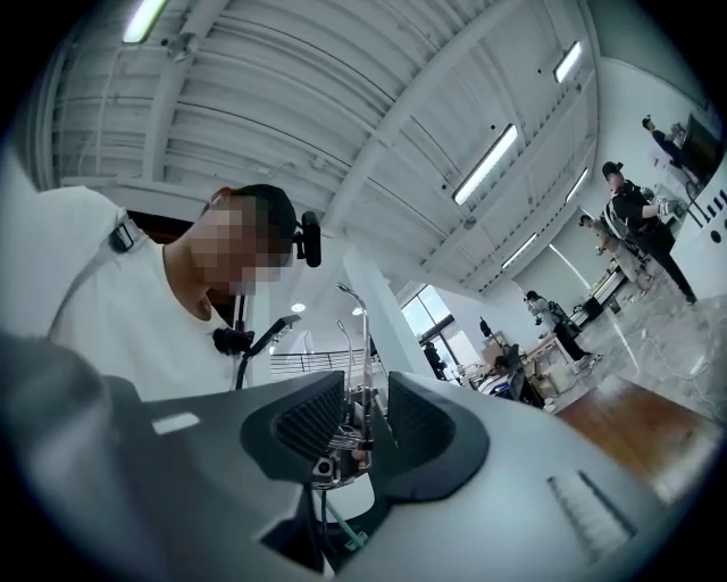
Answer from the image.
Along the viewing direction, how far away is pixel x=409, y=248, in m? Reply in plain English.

In camera coordinates, pixel x=409, y=248 has a depth of 2.565 m.

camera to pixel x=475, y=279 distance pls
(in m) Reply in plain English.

The z-distance from the camera to pixel x=475, y=279 is 3.874 m.

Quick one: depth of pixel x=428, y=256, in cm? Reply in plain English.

The camera sees pixel x=428, y=256 at a depth of 283.9 cm.

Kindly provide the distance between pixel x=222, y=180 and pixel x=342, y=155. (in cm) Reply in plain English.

The 3D distance between pixel x=222, y=180 and pixel x=342, y=155 comes to 110.9 cm.

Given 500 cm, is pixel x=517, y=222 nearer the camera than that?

Yes

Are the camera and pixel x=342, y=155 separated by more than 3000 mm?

No

